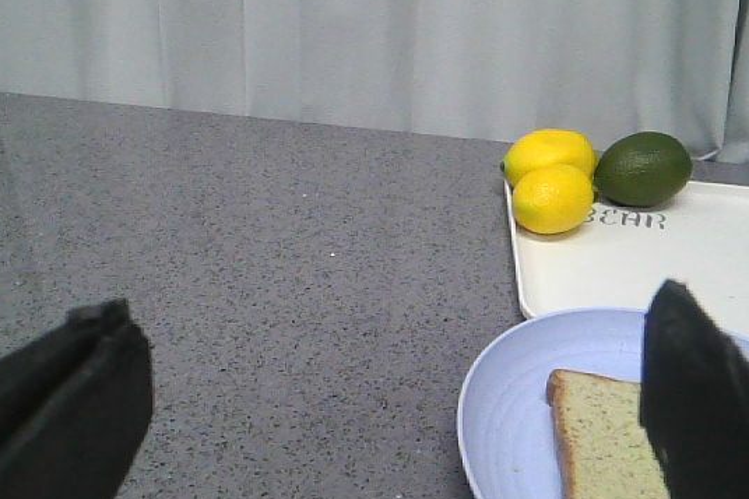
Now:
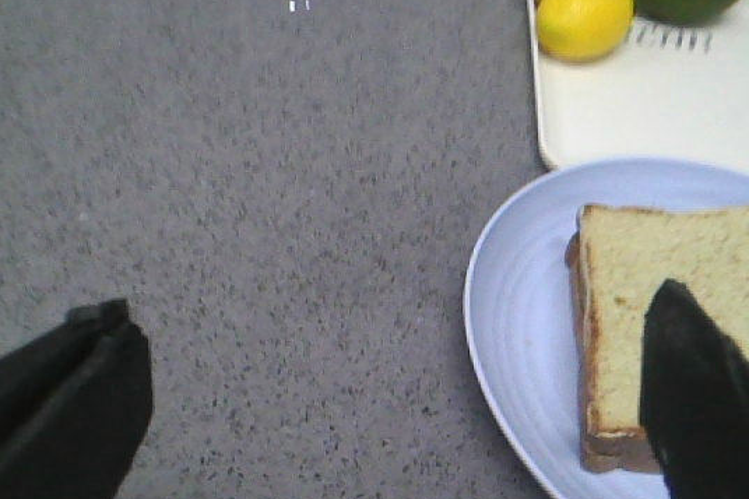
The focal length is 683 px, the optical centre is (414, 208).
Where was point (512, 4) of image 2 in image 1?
[492, 192]
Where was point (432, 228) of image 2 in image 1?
[428, 373]
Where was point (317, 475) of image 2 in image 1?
out of view
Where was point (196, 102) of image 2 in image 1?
[222, 272]
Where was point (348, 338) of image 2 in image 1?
[354, 468]
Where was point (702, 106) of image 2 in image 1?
[660, 272]
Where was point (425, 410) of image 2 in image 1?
out of view
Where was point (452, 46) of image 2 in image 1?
[441, 225]
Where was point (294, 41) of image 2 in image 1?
[306, 222]
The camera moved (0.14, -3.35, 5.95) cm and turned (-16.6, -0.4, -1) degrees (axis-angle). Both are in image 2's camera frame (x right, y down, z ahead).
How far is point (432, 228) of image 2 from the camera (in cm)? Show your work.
Match in image 1: (428, 373)
Lens distortion: small
With the camera's turn undone = (428, 373) rotated by (16.6, 0.4, 1) degrees = (431, 172)
Parallax in y = 172 − 228 = -56 px
Pixels from centre = 172 − 208 = -36 px
Depth = (focal length × move down − pixels from centre × move ahead) ÷ parallax = (683 × (-3.35) − (-36) × 5.95) ÷ (-56) = (-2288.05 − (-214.2)) ÷ (-56) = -2073.85 ÷ (-56) = 37.0 cm
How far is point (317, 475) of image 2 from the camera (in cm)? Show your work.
Match in image 1: out of view, so can't triangulate
Estimated depth ≈ 26.5 cm
